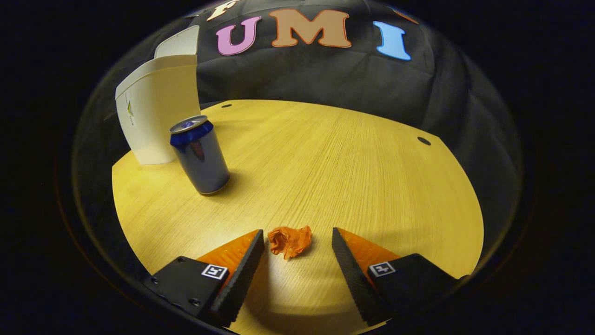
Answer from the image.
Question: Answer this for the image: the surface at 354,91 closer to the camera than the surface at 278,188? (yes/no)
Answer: no

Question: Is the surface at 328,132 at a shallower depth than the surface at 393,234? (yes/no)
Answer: no

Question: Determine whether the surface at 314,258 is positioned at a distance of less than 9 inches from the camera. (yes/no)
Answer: yes

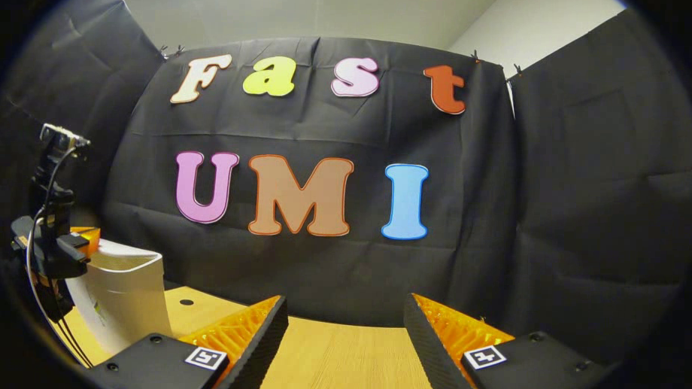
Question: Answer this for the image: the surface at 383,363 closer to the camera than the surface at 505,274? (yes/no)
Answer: yes

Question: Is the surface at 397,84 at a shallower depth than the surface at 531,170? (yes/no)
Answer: no

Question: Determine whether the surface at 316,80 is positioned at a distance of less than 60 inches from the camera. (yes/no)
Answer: yes

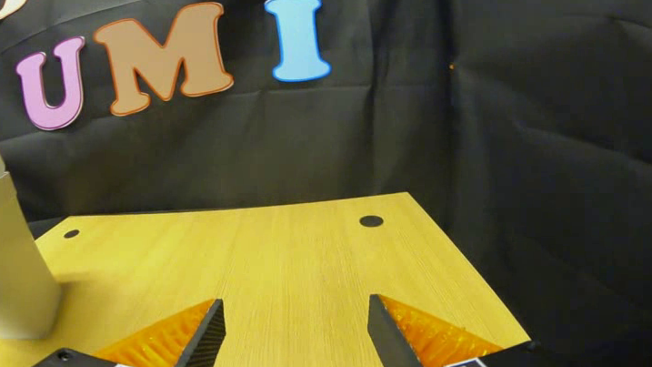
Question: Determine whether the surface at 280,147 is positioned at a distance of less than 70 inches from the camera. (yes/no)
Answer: yes

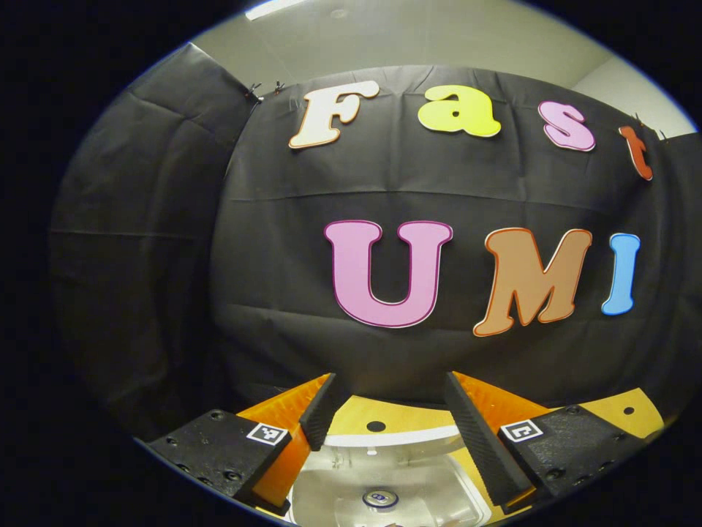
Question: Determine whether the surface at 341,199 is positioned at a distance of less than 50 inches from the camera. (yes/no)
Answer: yes

